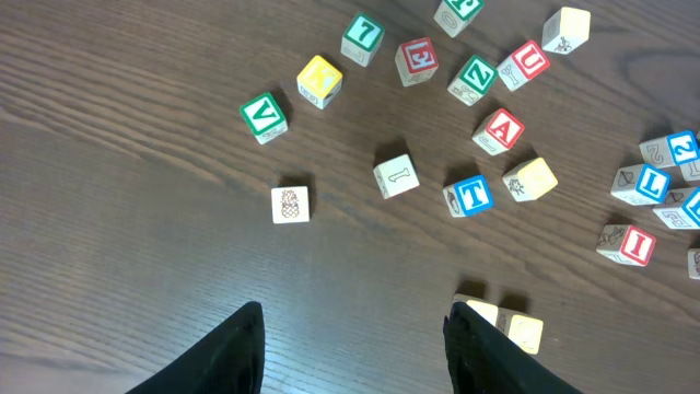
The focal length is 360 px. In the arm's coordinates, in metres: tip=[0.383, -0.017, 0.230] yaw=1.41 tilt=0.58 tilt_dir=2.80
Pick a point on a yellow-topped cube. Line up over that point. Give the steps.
Yellow-topped cube: pixel (319, 80)
Spot straight below the gripper: (320, 262)
Error right in the image ≈ -0.006 m
Error up in the image ≈ 0.159 m
Image right, in the arm's axes = (cos(yaw), sin(yaw)) = (cos(1.41), sin(1.41)) = (0.160, 0.987)
Image up, in the arm's axes = (-sin(yaw), cos(yaw)) = (-0.987, 0.160)
Move = error right × image right + error up × image up = -0.006 × (0.160, 0.987) + 0.159 × (-0.987, 0.160) = (-0.158, 0.020) m
New position = tip + move = (0.383, -0.017) + (-0.158, 0.020) = (0.225, 0.003) m
Length of the move = √((-0.158)² + 0.020²) = 0.159 m
Already lined up (within 0.02 m)? 0.159 ≥ 0.02, so no
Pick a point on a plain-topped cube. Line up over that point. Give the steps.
Plain-topped cube: pixel (567, 26)
Spot straight below the gripper: (320, 262)
Error right in the image ≈ 0.232 m
Error up in the image ≈ 0.227 m
Image right, in the arm's axes = (cos(yaw), sin(yaw)) = (cos(1.41), sin(1.41)) = (0.160, 0.987)
Image up, in the arm's axes = (-sin(yaw), cos(yaw)) = (-0.987, 0.160)
Move = error right × image right + error up × image up = 0.232 × (0.160, 0.987) + 0.227 × (-0.987, 0.160) = (-0.187, 0.265) m
New position = tip + move = (0.383, -0.017) + (-0.187, 0.265) = (0.196, 0.248) m
Length of the move = √((-0.187)² + 0.265²) = 0.324 m
Already lined up (within 0.02 m)? 0.324 ≥ 0.02, so no
